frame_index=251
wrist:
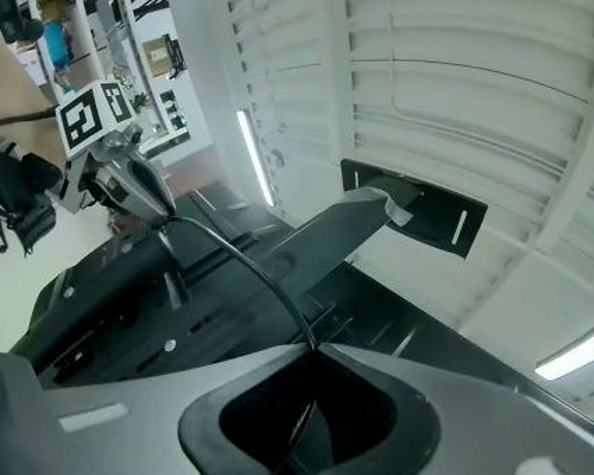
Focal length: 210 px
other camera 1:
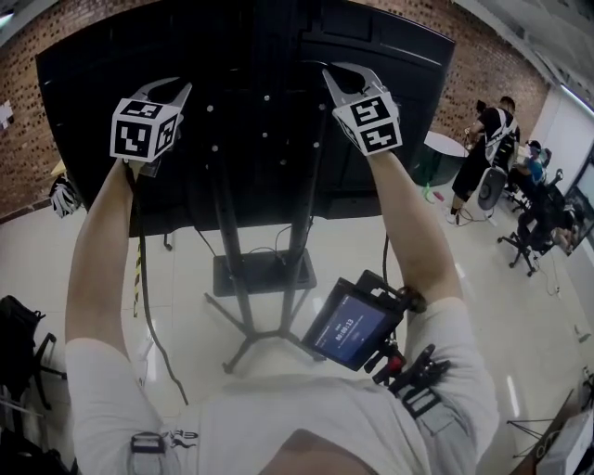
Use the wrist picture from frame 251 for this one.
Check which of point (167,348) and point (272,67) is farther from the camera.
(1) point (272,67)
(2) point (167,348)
1
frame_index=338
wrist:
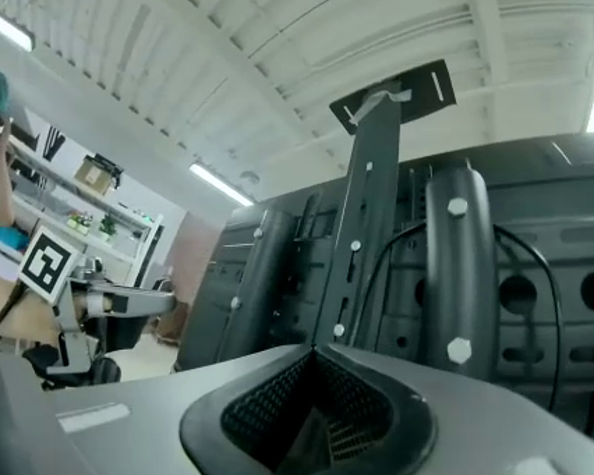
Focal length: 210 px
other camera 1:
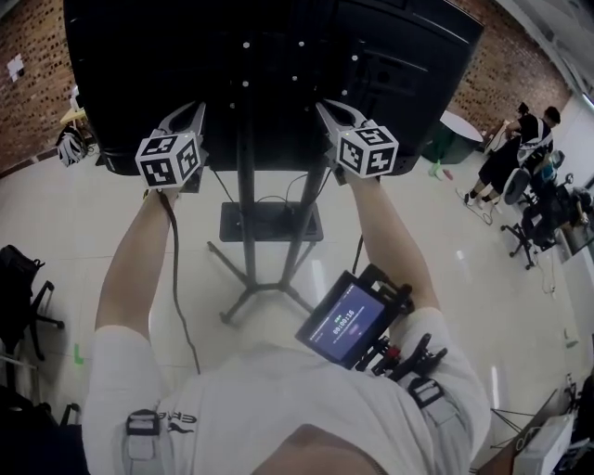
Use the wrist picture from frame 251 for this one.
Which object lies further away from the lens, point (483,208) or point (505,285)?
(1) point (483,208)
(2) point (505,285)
2
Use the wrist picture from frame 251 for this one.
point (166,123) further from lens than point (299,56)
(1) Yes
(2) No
1
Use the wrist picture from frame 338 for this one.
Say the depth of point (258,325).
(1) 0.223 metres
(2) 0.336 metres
1
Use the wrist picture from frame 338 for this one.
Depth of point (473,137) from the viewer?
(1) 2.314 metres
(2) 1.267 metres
2
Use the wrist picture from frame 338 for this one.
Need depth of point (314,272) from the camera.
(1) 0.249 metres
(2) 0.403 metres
1
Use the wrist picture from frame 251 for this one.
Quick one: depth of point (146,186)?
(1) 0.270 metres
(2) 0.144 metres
1
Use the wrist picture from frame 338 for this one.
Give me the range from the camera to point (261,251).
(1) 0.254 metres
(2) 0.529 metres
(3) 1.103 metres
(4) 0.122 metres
1
